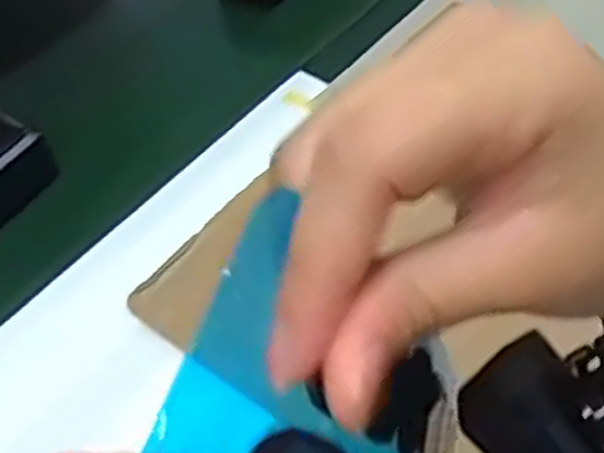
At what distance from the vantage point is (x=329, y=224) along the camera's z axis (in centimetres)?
13.4

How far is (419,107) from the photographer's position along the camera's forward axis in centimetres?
13.2

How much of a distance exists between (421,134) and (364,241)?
0.062ft

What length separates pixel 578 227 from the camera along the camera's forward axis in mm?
152

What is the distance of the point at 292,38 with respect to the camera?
61.8cm

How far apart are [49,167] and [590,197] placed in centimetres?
39.9

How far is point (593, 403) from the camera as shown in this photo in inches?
8.00

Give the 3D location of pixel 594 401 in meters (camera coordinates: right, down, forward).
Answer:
(0.071, 0.042, 0.203)

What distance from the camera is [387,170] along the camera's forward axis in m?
0.133

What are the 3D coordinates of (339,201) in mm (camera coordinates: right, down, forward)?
(6, -4, 133)

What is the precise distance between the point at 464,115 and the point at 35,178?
0.401m

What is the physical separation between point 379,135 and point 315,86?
16.10 inches

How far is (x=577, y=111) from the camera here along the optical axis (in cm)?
14.0

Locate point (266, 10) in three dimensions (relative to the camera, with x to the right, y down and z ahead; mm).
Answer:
(-25, -153, 605)

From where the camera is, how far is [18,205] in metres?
0.493

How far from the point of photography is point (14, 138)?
19.04 inches
